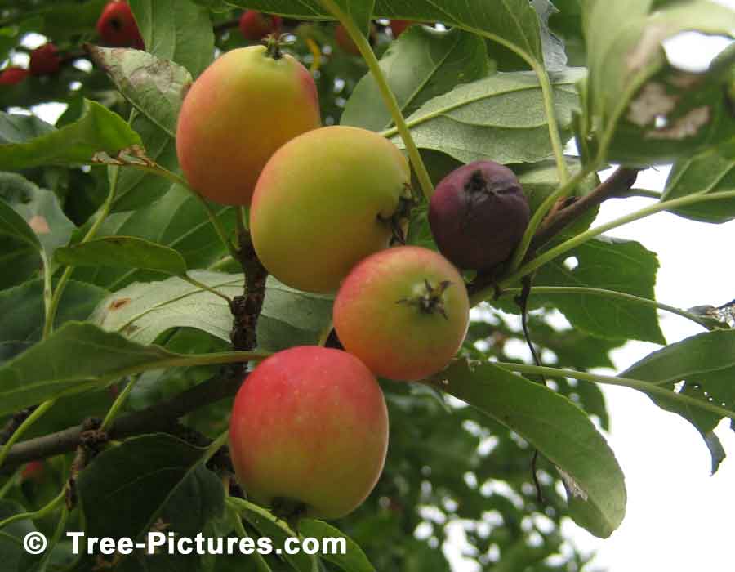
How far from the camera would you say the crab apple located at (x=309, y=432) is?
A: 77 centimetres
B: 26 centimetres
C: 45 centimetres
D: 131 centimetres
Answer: B: 26 centimetres
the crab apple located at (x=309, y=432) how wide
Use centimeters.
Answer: 3 centimetres.
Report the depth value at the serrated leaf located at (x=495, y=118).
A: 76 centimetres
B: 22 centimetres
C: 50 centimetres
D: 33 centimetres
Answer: D: 33 centimetres
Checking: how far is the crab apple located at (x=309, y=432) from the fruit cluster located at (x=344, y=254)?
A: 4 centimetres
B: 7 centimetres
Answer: A: 4 centimetres
